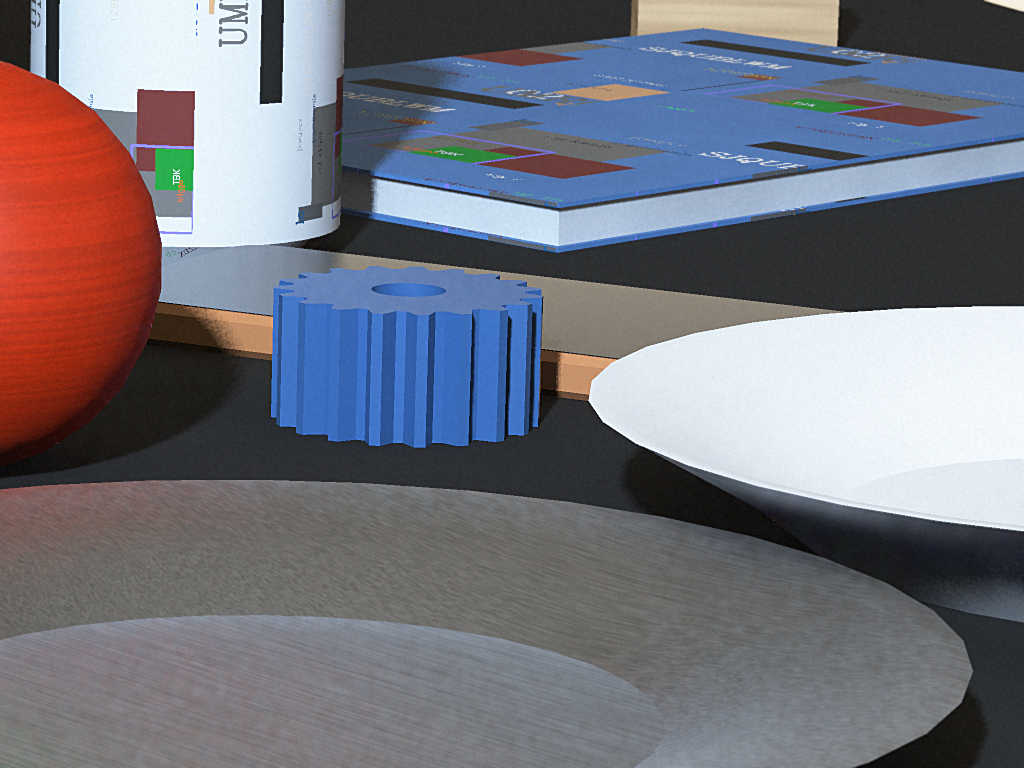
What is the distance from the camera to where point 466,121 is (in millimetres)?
1100

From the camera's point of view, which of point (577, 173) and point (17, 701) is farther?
point (577, 173)

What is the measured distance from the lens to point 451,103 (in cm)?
112.7

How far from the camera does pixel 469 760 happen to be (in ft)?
1.976

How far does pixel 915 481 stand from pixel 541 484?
0.061 metres

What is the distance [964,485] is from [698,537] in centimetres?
9.8

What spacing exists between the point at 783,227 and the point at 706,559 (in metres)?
0.364

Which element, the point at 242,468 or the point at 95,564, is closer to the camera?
the point at 95,564

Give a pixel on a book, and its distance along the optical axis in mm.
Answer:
[664,135], 1087 mm

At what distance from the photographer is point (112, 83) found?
3.106 feet

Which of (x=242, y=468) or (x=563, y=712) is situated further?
(x=242, y=468)

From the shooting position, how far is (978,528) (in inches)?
26.01

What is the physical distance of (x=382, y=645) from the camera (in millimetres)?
657

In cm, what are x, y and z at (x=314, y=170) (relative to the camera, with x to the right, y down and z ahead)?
(-4.0, -4.3, 96.3)

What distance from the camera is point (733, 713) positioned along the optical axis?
0.613 meters

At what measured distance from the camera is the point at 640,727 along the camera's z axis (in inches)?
24.41

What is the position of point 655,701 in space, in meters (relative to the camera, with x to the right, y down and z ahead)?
(0.019, 0.042, 0.632)

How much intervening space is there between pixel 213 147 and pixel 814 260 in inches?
5.18
